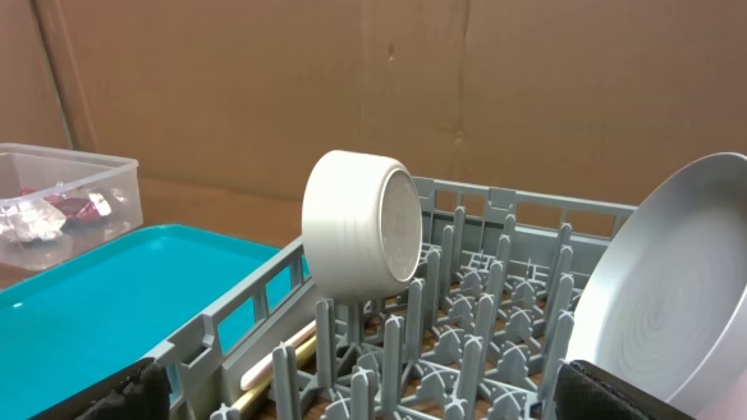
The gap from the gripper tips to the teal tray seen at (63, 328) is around 0.429 metres.
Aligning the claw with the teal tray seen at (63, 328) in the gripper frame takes 0.294 metres to the left and 0.185 metres down.
